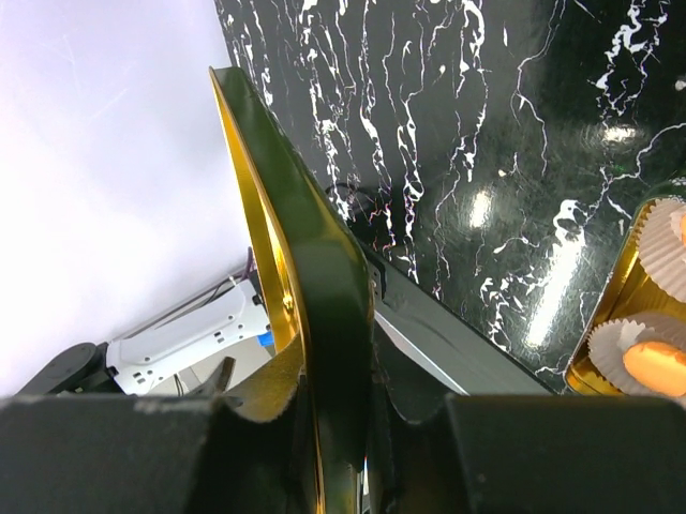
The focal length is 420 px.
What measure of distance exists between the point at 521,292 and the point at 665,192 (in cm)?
19.3

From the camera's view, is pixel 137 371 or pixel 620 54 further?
pixel 137 371

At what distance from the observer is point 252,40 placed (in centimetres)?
53.0

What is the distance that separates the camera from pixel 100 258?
0.720 metres

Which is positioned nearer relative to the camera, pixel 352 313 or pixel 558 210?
pixel 352 313

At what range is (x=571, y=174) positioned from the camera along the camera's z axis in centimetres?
27.2

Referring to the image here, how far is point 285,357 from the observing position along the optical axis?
0.098m

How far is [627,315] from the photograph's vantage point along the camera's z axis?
26.2cm

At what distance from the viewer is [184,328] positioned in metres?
0.521

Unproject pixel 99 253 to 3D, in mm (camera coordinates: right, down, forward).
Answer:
(-426, -14, 714)

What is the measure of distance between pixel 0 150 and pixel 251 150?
0.629 m

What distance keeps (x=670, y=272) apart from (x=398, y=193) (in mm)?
261

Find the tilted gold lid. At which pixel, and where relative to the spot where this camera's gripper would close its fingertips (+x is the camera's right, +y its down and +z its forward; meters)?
(323,278), offset (-0.004, -0.016, -0.056)

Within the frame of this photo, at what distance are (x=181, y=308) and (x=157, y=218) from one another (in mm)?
229

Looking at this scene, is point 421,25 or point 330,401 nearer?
point 330,401

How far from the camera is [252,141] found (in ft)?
0.381

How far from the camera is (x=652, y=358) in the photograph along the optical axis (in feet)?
0.871

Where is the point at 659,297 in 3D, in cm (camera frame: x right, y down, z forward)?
(18.9, 2.1, 25.0)
